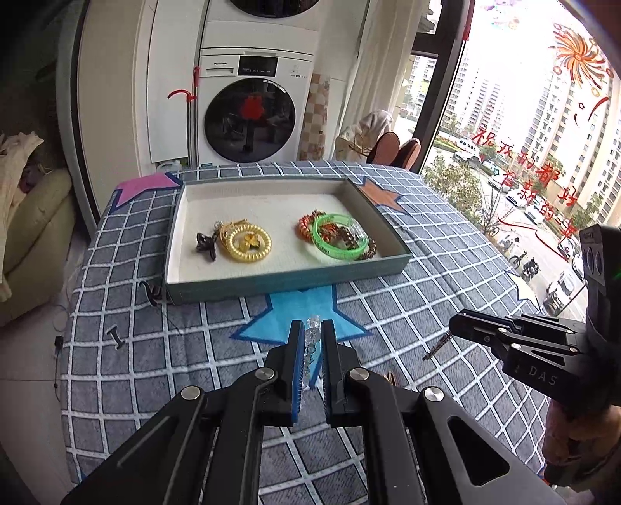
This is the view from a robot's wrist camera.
I want to know how far the spot at pixel 328,128 is from the camera.
=> 1382 mm.
Camera distance of the spot at pixel 508,294?
=> 335 mm.
I want to know how far the flat box at 280,282 is from the camera. It may not be in the frame, in which case answer "n/a".
=> 243 mm.
